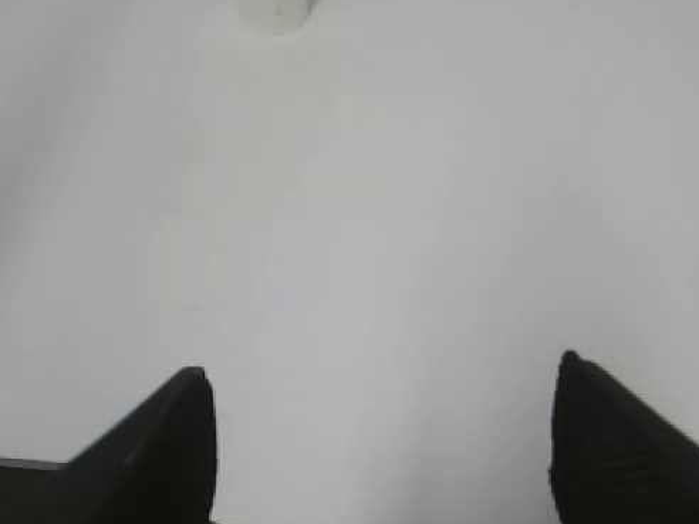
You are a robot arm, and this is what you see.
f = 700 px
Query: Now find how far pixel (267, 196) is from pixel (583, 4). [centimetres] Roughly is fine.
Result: I'd say 29cm.
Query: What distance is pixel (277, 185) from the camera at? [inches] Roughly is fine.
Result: That's 18in.
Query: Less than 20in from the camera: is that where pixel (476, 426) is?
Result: Yes
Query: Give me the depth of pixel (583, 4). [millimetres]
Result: Close to 532mm.
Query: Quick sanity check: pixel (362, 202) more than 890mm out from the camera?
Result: No
